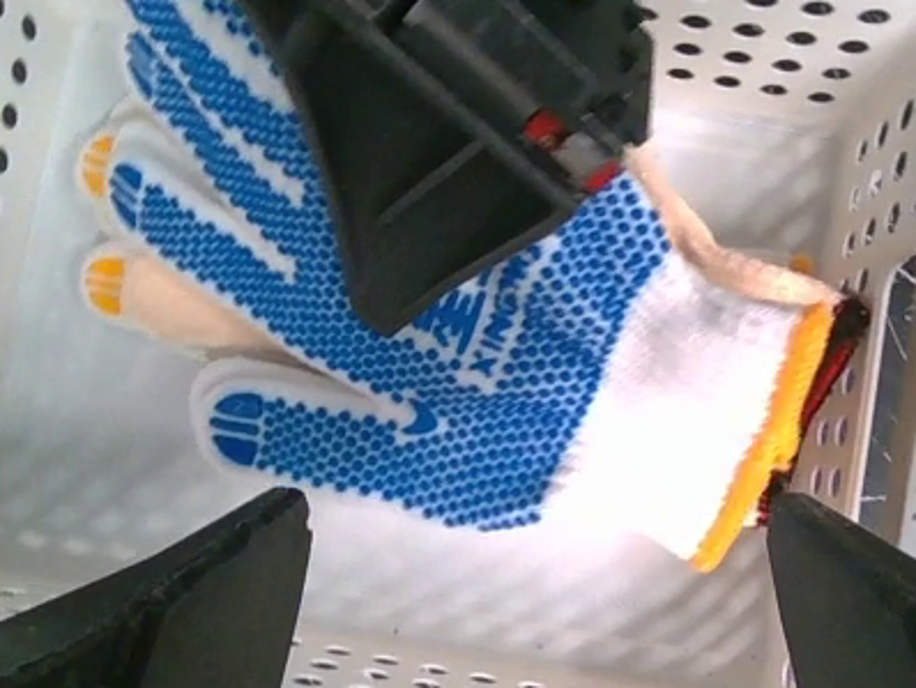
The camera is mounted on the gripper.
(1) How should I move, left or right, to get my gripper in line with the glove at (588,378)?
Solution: Right
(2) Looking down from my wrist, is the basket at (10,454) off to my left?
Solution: Yep
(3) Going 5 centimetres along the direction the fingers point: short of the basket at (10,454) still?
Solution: Yep
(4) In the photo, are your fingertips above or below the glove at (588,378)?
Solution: Below
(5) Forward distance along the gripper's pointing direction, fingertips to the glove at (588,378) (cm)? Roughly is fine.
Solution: 7 centimetres
